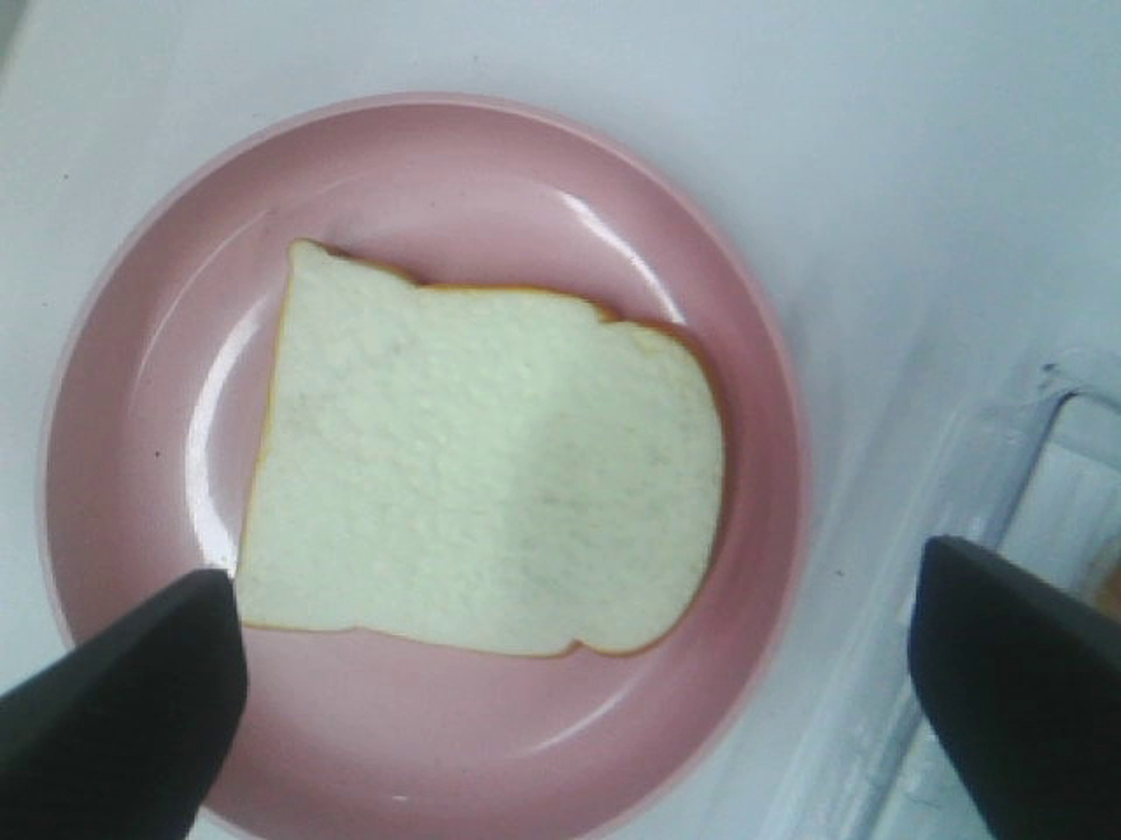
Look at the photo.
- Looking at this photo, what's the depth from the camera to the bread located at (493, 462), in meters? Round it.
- About 0.24 meters.
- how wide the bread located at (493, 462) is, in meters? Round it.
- About 0.13 meters.
